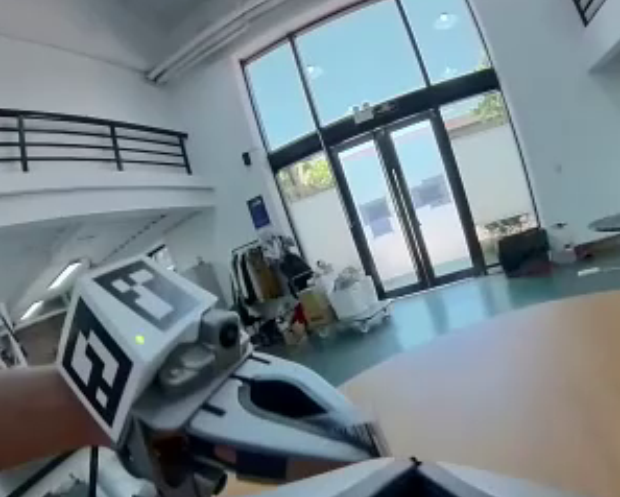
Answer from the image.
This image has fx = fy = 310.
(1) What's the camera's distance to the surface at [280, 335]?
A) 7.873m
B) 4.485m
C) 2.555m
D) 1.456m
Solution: B) 4.485m
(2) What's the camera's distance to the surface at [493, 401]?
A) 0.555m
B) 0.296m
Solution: B) 0.296m
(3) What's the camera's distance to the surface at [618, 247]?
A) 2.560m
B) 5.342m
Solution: A) 2.560m
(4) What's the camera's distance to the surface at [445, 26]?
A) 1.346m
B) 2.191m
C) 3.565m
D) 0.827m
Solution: C) 3.565m
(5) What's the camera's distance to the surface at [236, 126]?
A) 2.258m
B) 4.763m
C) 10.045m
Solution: B) 4.763m
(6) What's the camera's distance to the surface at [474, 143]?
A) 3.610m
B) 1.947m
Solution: A) 3.610m
